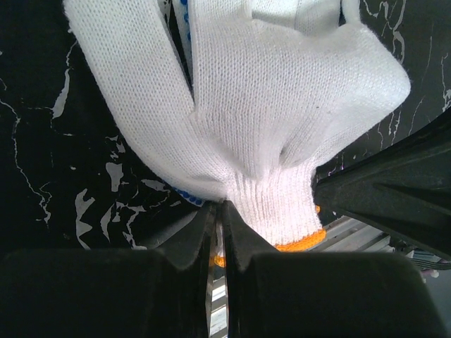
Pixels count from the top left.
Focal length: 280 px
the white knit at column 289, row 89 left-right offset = Right 2.9cm.
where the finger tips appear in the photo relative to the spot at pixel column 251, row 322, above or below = Above.
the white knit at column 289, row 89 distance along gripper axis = 1.9cm.
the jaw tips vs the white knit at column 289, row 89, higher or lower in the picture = Lower.
